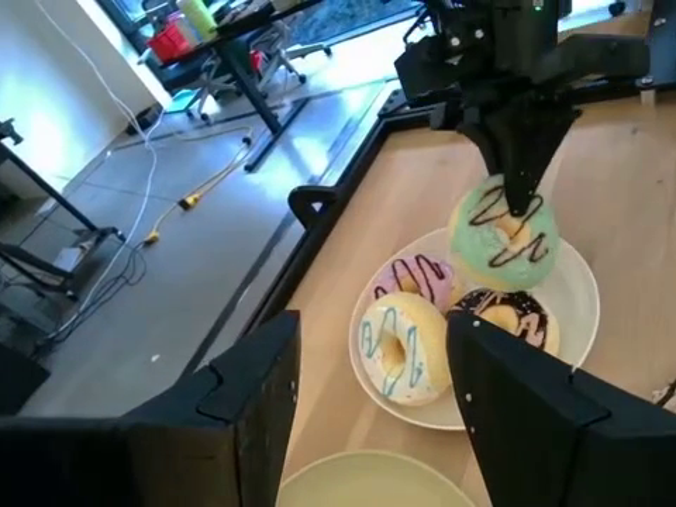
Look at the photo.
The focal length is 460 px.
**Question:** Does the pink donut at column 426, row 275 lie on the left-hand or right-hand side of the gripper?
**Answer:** Right

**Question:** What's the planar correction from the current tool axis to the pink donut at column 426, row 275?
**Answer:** Right: 2.8 in, then down: 3.6 in

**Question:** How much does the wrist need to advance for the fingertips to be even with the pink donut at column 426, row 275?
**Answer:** Approximately 10.5 in

